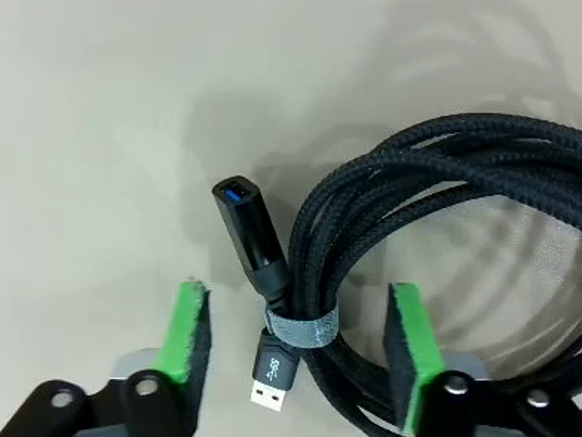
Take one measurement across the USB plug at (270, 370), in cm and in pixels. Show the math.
Physical size ≈ 1.4 cm
Endpoints: (254, 366), (294, 376)
Size in the image = √((294 - 254)² + (376 - 366)²) = 41 px
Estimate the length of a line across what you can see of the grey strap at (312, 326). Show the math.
Physical size ≈ 2.0 cm
Endpoints: (270, 331), (338, 324)
Size in the image = √((338 - 270)² + (331 - 324)²) = 68 px
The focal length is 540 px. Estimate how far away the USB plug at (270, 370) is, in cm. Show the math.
Depth = focal length · physical size / size in the image = 540 · 1.4 / 41 = 18.4 cm
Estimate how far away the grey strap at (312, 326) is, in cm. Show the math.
Depth = focal length · physical size / size in the image = 540 · 2.0 / 68 = 15.9 cm
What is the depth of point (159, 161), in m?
0.155
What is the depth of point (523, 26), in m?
0.129
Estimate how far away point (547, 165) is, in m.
0.128
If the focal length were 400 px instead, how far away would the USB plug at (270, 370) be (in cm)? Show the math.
Depth = focal length · physical size / size in the image = 400 · 1.4 / 41 = 13.7 cm
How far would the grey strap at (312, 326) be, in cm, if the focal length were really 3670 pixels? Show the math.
Depth = focal length · physical size / size in the image = 3670 · 2.0 / 68 = 107.9 cm
